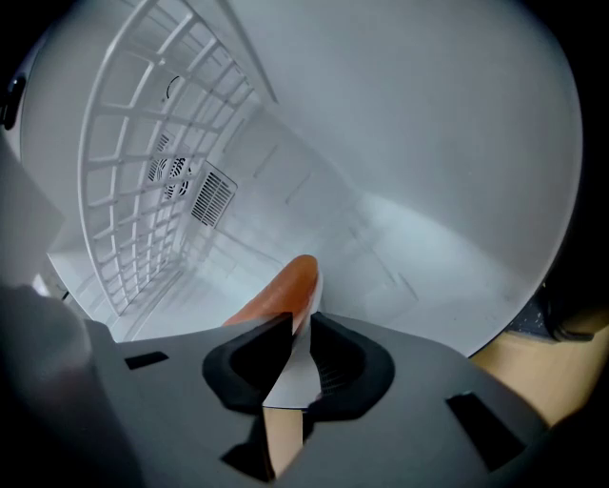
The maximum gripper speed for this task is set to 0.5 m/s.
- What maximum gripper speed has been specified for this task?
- 0.5 m/s
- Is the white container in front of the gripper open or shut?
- The white container is open, and its interior is visible.
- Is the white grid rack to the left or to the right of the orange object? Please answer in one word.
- Left
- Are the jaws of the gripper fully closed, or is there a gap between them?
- There is a gap between them.
- depth of the vent at pixel x=209, y=194
No need to be exact.
- 20 centimeters
